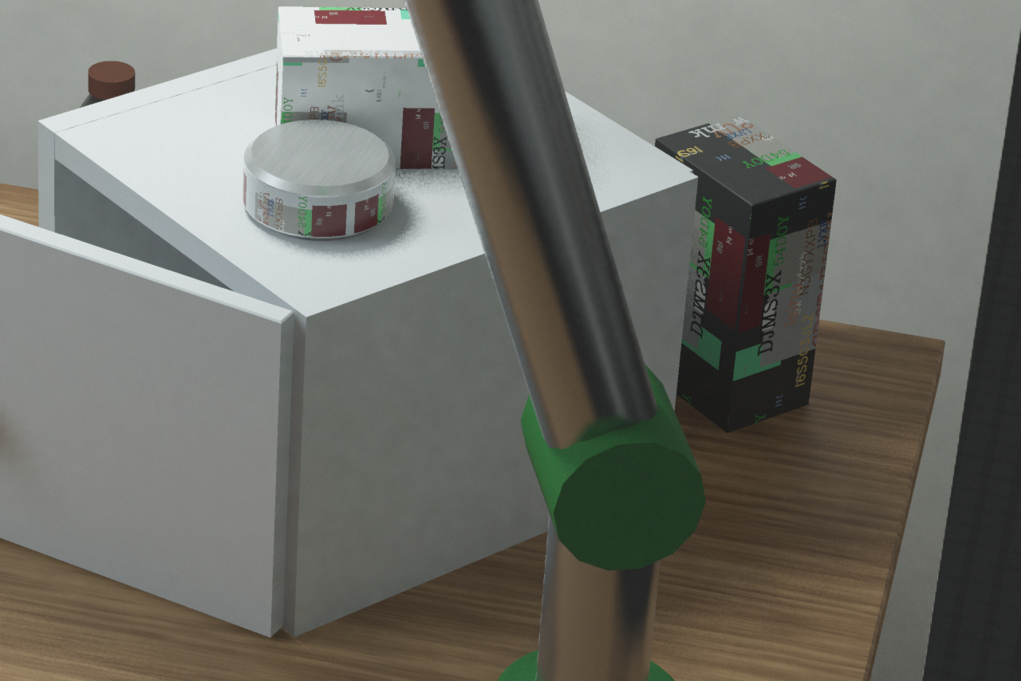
Give the depth of the can at pixel x=318, y=179 relative to the camera. Use metres.
Answer: approximately 2.01 m
Range to the box at pixel x=750, y=272, in metres?
Answer: approximately 2.21 m
Has point x=334, y=417 got more than 4.5 m of space between it and the camera?
Answer: no
What's the z-distance of point x=58, y=129 from the camera, in metres?
Answer: approximately 2.11 m
depth from camera for point x=21, y=416
Use metres.
Answer: approximately 2.07 m
Looking at this photo, is point x=653, y=636 farther from the camera than point x=895, y=144?
Answer: no
What distance is point x=278, y=451 from the camera at, in metres?
Answer: approximately 1.99 m
What's the distance to point x=581, y=588 from the camera position, in metres?
Answer: approximately 1.90 m
